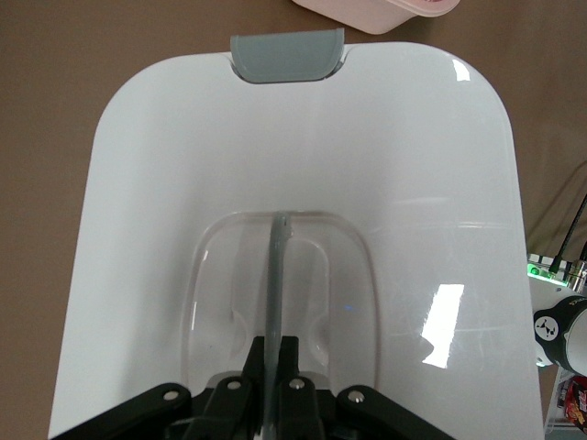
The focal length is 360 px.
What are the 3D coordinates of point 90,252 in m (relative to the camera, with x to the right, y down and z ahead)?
(-0.103, 0.014, 0.177)

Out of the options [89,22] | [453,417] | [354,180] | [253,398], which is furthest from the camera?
[89,22]

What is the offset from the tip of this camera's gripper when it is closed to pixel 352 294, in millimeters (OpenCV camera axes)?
(40, -25, 25)

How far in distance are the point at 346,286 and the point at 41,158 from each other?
1.295 ft

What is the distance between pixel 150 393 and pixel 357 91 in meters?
0.164

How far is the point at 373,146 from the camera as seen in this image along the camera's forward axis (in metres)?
0.187

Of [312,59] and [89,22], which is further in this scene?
[89,22]

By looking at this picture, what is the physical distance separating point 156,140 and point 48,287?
34.3 cm

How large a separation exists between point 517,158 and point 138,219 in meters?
0.683

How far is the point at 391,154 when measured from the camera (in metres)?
0.185

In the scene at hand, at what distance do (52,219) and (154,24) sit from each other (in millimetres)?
259

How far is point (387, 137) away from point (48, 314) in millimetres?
449

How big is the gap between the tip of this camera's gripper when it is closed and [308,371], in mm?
24

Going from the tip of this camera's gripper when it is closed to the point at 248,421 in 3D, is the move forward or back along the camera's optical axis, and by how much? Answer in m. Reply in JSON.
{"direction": "back", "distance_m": 0.056}

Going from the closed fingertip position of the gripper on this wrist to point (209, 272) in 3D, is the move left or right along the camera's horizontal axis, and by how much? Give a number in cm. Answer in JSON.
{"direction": "left", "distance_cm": 3.8}

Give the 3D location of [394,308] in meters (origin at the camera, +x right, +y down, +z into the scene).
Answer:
(0.050, 0.043, 0.180)

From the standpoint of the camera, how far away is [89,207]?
17.9cm

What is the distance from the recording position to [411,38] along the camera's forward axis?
0.532 meters

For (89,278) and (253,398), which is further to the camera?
(89,278)

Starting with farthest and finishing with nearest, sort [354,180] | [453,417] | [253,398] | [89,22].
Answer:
[89,22]
[354,180]
[453,417]
[253,398]

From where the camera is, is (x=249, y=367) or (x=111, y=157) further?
(x=111, y=157)

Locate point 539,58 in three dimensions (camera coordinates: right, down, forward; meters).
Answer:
(0.430, -0.293, 0.623)

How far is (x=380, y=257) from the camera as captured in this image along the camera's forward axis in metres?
0.186

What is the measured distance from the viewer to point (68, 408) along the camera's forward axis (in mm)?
164

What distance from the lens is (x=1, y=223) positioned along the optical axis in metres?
0.397

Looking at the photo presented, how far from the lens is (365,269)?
0.618 ft

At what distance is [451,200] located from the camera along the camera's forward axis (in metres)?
0.175
